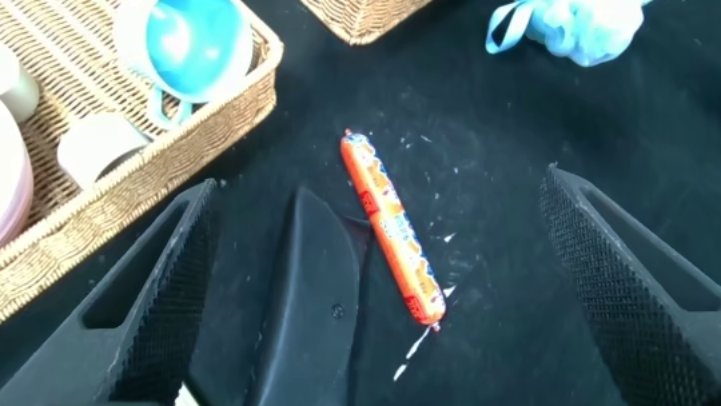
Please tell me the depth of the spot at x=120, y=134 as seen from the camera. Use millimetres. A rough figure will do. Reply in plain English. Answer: Roughly 281 mm.
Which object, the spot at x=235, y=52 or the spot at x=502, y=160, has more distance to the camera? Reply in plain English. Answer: The spot at x=502, y=160 is more distant.
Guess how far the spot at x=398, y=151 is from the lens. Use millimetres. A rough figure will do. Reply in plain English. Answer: I'd say 390 mm.
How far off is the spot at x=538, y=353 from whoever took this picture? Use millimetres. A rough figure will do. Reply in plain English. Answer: It's 345 mm away.
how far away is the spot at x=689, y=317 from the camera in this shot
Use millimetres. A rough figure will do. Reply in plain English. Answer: Maybe 75 mm.
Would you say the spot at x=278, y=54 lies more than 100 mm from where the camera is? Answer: yes
